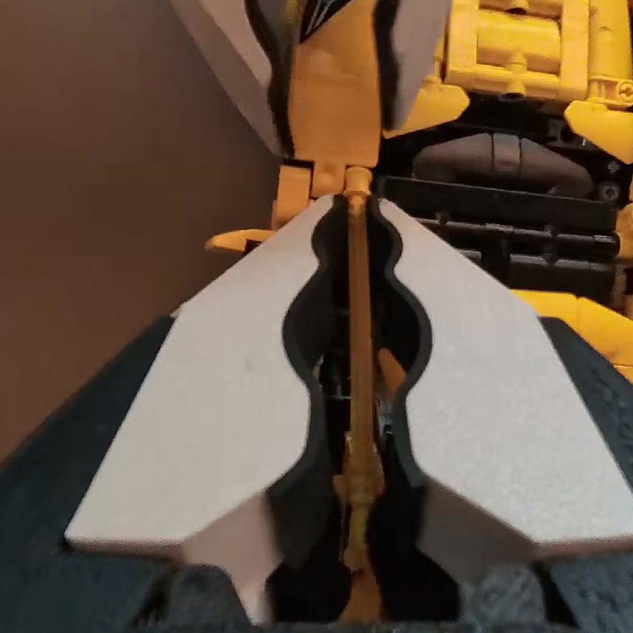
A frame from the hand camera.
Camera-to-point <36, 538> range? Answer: ~70 mm
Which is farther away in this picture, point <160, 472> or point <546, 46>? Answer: point <546, 46>
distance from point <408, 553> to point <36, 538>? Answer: ~91 mm
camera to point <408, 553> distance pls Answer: ~139 mm
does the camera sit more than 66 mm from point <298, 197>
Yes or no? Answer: yes
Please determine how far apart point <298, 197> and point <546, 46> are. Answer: ~77 mm
